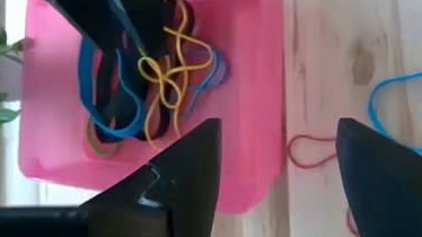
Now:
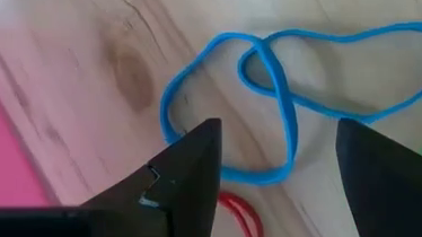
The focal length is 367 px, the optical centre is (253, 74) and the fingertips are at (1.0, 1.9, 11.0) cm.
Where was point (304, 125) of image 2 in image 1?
out of view
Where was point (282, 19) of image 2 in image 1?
out of view
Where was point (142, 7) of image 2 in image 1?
[389, 36]
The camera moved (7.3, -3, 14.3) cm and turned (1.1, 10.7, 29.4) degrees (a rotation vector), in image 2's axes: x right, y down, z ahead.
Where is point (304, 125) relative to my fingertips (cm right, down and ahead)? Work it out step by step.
Match in image 1: out of view, so can't triangulate
Depth by eye ≈ 13.9 cm
Right of the camera = (x − centre x) × depth / focal length = (304 − 253) × 13.9 / 367 = 1.9 cm
Down from the camera = (y − centre y) × depth / focal length = (125 − 74) × 13.9 / 367 = 1.9 cm
From the fingertips = (right, down, depth) − fingertips = (1.9, 1.9, 13.9) − (1.0, 1.9, 11.0) = (0.9, 0.0, 2.9) cm
Between the fingers? no
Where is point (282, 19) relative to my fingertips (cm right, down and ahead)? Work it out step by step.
Match in image 1: out of view, so can't triangulate
Depth by eye ≈ 13.7 cm
Right of the camera = (x − centre x) × depth / focal length = (282 − 253) × 13.7 / 367 = 1.1 cm
Down from the camera = (y − centre y) × depth / focal length = (19 − 74) × 13.7 / 367 = -2.1 cm
From the fingertips = (right, down, depth) − fingertips = (1.1, -2.1, 13.7) − (1.0, 1.9, 11.0) = (0.1, -4.0, 2.7) cm
Between the fingers? no
